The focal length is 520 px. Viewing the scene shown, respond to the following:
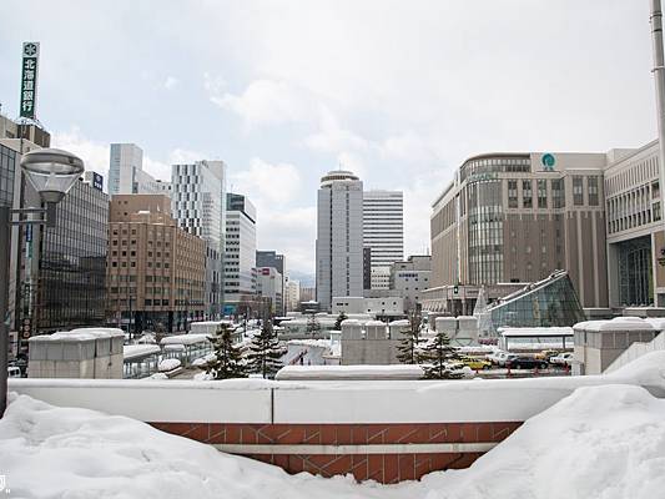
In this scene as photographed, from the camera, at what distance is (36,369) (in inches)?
539

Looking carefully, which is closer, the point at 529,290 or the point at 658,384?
the point at 658,384

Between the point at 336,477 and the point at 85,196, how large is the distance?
63067 millimetres

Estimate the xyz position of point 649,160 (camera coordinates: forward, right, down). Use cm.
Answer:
(6558, 4057, -1142)

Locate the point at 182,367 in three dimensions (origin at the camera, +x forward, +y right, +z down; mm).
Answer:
(33322, -9524, 7511)

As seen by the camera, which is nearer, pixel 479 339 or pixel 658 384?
pixel 658 384

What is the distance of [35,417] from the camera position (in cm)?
582

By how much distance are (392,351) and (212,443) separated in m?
24.6

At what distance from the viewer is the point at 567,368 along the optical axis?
33.9 m

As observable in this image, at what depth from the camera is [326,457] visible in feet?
21.1

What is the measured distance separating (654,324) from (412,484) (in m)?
12.2

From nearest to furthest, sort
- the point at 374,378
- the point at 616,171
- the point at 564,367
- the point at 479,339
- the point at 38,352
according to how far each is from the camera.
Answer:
the point at 374,378 → the point at 38,352 → the point at 564,367 → the point at 479,339 → the point at 616,171

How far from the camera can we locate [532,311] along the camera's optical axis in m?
52.9

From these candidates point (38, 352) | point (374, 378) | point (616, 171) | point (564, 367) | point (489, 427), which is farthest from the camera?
point (616, 171)

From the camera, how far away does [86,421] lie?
19.5 feet

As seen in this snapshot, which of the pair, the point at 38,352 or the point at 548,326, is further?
the point at 548,326

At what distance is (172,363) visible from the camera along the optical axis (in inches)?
1208

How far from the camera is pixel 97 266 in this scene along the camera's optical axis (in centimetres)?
6396

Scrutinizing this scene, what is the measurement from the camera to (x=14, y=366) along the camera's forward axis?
3309 centimetres

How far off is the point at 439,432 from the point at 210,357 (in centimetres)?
2988

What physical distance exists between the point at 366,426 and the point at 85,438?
126 inches

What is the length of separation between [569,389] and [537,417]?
687 mm

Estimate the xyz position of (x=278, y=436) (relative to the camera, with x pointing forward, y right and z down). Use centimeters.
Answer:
(648, -66, 232)
